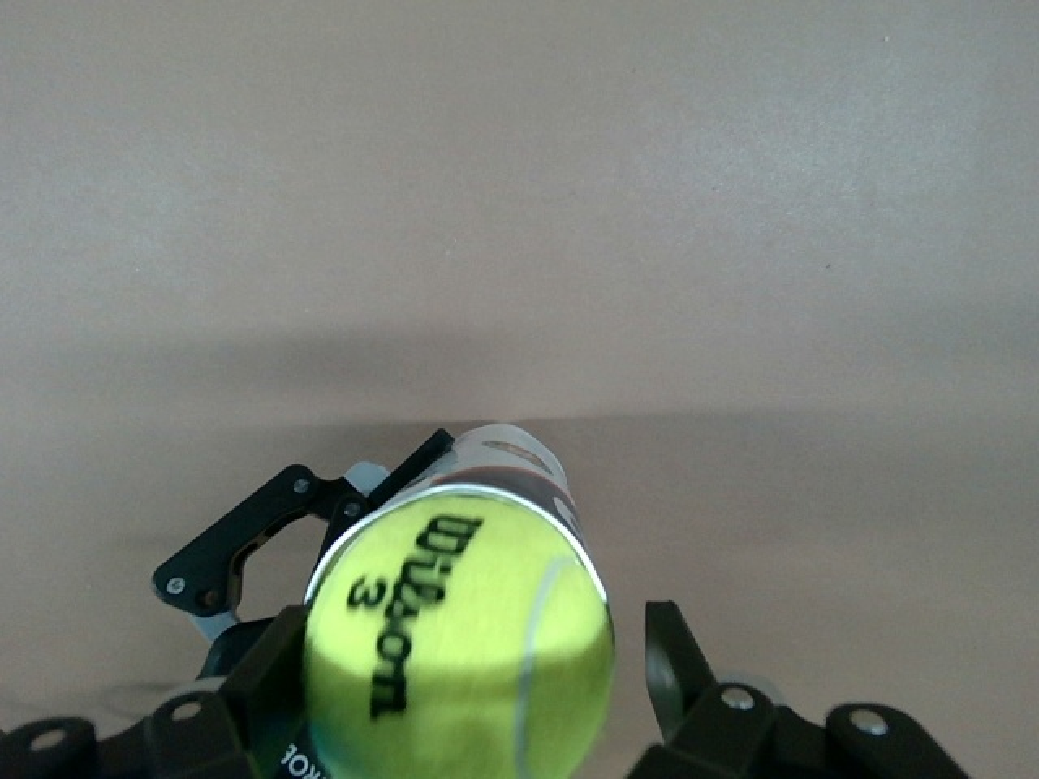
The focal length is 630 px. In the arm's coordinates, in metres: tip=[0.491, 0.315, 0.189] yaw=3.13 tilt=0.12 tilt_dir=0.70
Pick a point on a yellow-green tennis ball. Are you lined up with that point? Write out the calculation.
Yellow-green tennis ball: at (460, 649)
Going straight down, the gripper lands at: (482, 620)
Error right in the image: about 0.001 m
Error up in the image: about 0.016 m (measured in the arm's xy plane; from this camera angle, the point appears below the landing spot)
Image right, in the arm's axes = (cos(yaw), sin(yaw)) = (cos(3.13), sin(3.13)) = (-1.000, 0.012)
Image up, in the arm's axes = (-sin(yaw), cos(yaw)) = (-0.012, -1.000)
Move = error right * image right + error up * image up = 0.001 * (-1.000, 0.012) + 0.016 * (-0.012, -1.000) = (-0.001, -0.016) m
Goal = tip + move = (0.491, 0.315) + (-0.001, -0.016) = (0.490, 0.299) m
Distance to move = sqrt((-0.001)^2 + (-0.016)^2) = 0.016 m
Lined up (within 0.02 m)? 0.016 < 0.02, so yes
